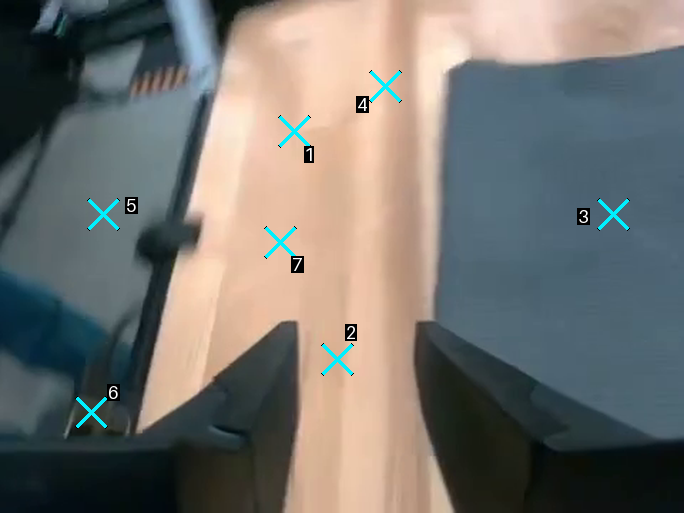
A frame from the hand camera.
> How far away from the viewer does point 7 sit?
approximately 31.4 cm
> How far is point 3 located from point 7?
approximately 19.6 cm
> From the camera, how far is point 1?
approximately 35.9 cm
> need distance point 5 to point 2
approximately 166.2 cm
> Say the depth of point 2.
approximately 26.4 cm
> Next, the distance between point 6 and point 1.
approximately 24.0 cm
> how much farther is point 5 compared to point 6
approximately 139.2 cm
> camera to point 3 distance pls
approximately 25.1 cm
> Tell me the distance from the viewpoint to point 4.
approximately 34.9 cm
